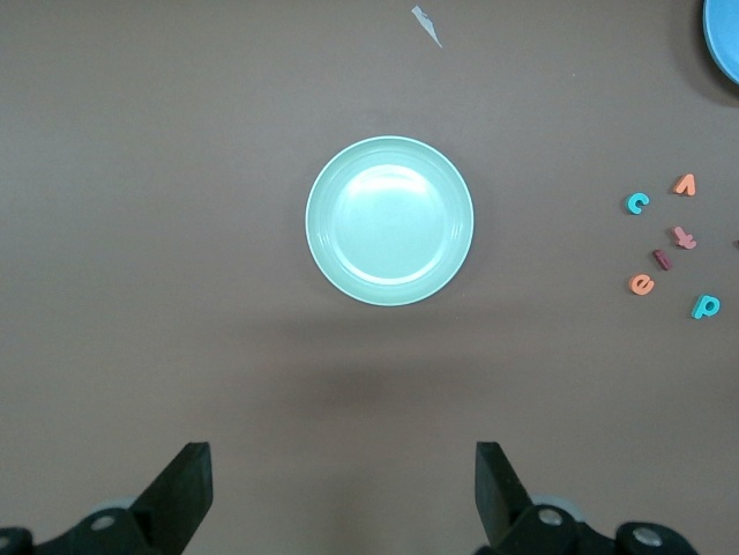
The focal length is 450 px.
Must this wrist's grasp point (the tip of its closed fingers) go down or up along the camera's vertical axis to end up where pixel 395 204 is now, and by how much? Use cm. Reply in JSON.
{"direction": "up", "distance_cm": 15.7}

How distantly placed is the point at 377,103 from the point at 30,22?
416 mm

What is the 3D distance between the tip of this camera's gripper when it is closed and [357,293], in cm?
38.1

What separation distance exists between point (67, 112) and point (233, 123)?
0.20 metres

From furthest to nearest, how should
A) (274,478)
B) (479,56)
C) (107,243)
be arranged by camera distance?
(274,478) → (107,243) → (479,56)

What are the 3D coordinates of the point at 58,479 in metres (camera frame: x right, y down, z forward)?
(-0.430, 0.268, 0.606)

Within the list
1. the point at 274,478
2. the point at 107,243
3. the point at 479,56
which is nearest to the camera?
the point at 479,56

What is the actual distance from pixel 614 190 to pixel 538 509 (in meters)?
0.53

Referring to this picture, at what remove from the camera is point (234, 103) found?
1.744 ft

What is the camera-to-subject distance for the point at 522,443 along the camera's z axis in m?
0.59

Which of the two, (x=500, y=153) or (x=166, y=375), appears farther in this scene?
(x=166, y=375)

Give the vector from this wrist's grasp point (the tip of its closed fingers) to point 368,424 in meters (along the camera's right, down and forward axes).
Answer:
(0.005, 0.124, 0.422)

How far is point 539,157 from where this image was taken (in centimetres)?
53.5

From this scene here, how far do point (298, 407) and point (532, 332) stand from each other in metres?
0.32

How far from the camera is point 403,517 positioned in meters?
0.60

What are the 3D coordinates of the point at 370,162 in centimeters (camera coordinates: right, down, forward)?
(-0.4, -14.2, 53.0)

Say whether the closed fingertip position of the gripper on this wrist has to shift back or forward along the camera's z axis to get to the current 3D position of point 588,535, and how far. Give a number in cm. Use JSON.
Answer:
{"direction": "back", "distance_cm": 6.3}

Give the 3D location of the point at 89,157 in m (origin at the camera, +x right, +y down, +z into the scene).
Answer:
(-0.348, -0.153, 0.544)

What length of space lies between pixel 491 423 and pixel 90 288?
54.5 cm

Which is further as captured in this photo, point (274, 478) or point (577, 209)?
point (274, 478)

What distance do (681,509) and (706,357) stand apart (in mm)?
211

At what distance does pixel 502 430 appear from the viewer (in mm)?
584

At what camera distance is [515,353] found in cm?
57.0

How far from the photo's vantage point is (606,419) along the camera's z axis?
0.58m

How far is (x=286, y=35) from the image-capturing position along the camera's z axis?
0.52 metres

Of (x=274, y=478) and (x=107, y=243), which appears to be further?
(x=274, y=478)

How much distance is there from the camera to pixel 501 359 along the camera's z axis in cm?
57.1
